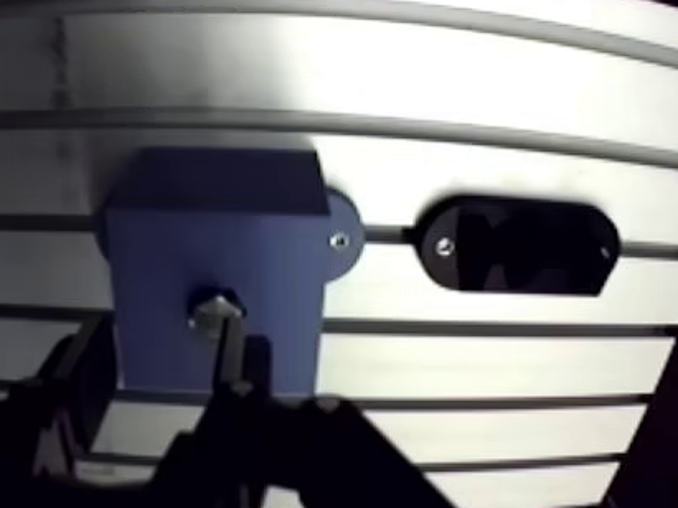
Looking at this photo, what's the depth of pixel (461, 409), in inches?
13.5 inches
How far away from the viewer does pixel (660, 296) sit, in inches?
12.5 inches
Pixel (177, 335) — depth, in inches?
8.6 inches
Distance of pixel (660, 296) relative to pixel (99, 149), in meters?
0.296 meters
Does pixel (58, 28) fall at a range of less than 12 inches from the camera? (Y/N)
Y
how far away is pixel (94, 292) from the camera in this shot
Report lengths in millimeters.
288 millimeters
